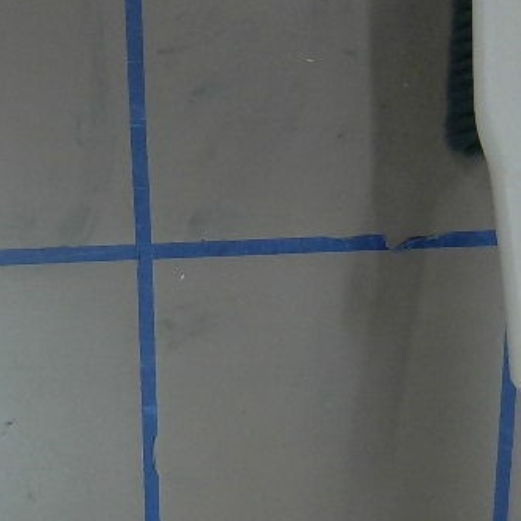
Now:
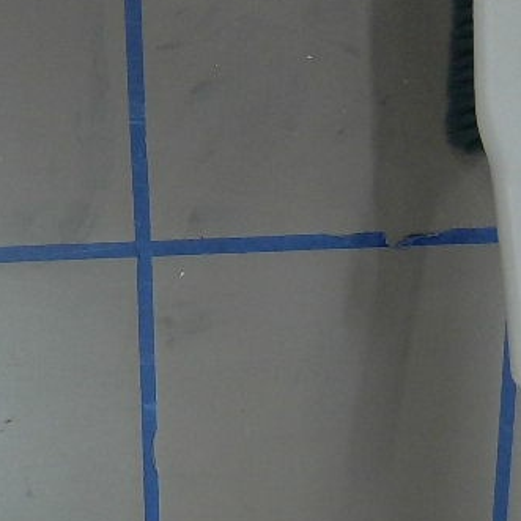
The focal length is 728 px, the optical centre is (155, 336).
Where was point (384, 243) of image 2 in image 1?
[384, 245]
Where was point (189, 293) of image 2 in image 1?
[189, 296]
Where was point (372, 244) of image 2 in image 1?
[371, 247]
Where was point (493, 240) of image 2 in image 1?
[492, 242]
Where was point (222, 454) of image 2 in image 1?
[223, 456]
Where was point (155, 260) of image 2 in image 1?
[155, 263]
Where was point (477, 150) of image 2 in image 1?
[476, 153]
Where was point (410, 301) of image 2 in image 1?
[409, 303]
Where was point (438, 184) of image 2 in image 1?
[437, 187]
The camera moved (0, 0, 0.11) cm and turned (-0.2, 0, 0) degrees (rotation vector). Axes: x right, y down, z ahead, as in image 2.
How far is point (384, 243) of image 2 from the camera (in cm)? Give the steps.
In image 1: (384, 245)
Lens distortion: small
Corrected for the turn = (384, 245) rotated by (0.2, 0, 0) degrees = (384, 242)
Disparity in y = 242 − 243 = -1 px, too small to triangulate
Depth by eye ≈ 46.2 cm
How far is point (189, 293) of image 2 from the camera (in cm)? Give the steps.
In image 1: (189, 296)
Lens distortion: small
Corrected for the turn = (189, 296) rotated by (0.2, 0, 0) degrees = (189, 293)
Disparity in x = 189 − 189 = 0 px, too small to triangulate
Depth by eye ≈ 46.6 cm
